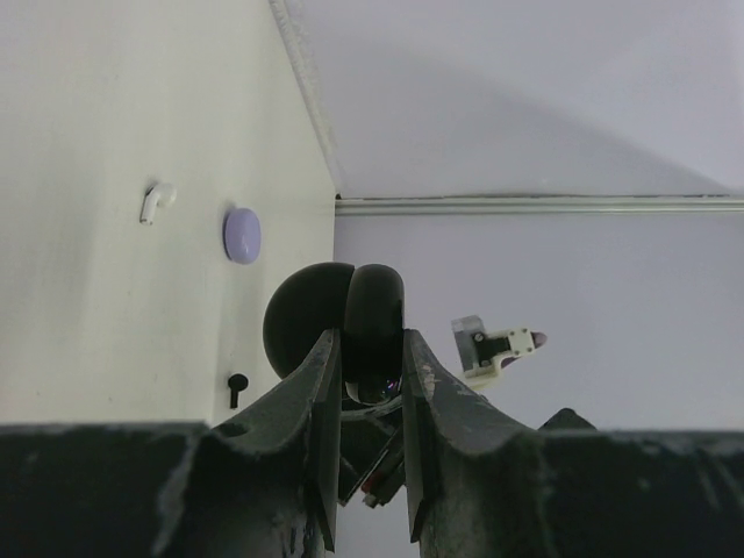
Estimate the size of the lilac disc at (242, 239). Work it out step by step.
Actual size ≈ 4.7 cm
Endpoints: (242, 208), (242, 263)
Size in pixels = 263 - 208 = 55 px
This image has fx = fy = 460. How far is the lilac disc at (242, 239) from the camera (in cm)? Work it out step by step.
Depth = focal length · actual size / size in pixels = 460 · 4.7 / 55 = 39.3 cm
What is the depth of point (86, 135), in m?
0.216
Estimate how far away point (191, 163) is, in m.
0.323
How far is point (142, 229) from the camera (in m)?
0.263
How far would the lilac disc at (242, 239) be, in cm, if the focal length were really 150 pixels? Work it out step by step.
Depth = focal length · actual size / size in pixels = 150 · 4.7 / 55 = 12.8 cm
